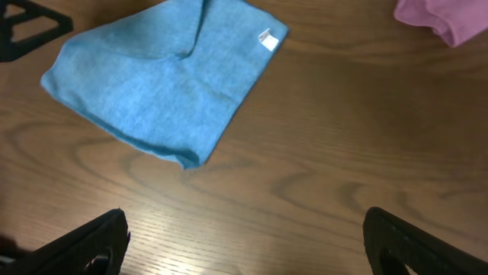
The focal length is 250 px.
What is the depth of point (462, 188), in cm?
33.6
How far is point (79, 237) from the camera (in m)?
0.070
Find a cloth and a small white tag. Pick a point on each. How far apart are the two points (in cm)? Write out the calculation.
Cloth: pixel (156, 73), depth ≈ 39.5 cm
Small white tag: pixel (268, 40), depth ≈ 38.4 cm
Difference across the image ≈ 18.4 cm
Depth difference = 39.5 - 38.4 = 1.1 cm
Distance = √(difference across the image² + depth difference²) = √(18.4² + 1.1²) = 18.4 cm
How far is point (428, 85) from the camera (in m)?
0.359
